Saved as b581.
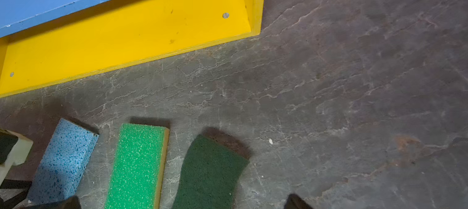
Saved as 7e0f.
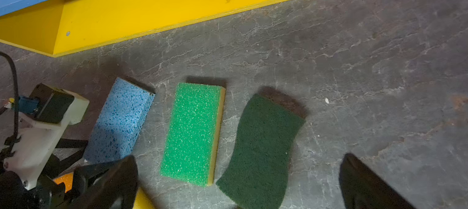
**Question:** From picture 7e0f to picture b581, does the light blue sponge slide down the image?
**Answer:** yes

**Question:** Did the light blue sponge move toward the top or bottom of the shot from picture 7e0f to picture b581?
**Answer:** bottom

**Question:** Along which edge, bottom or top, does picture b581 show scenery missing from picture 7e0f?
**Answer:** top

